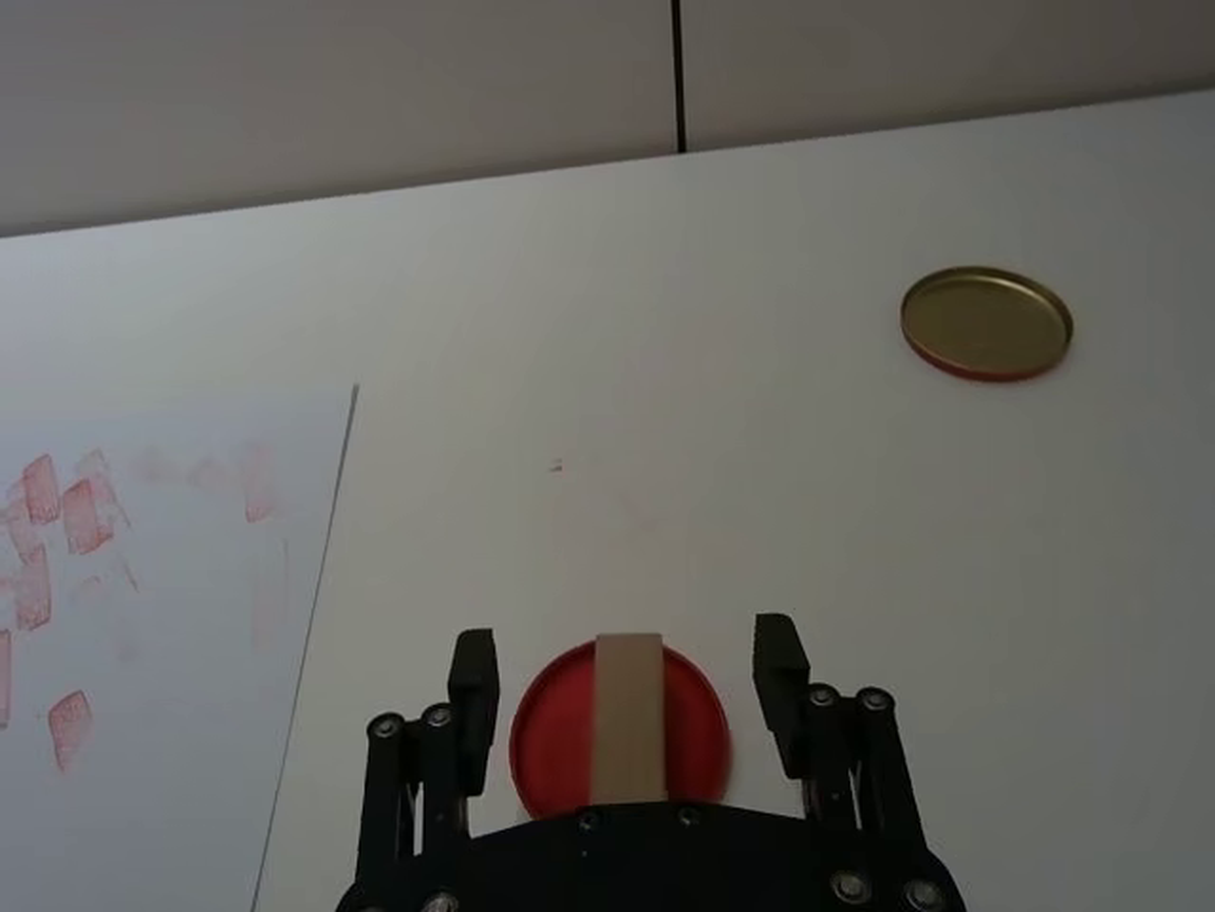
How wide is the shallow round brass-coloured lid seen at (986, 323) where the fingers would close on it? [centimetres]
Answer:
6.6
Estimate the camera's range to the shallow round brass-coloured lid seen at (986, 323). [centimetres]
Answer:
30.3
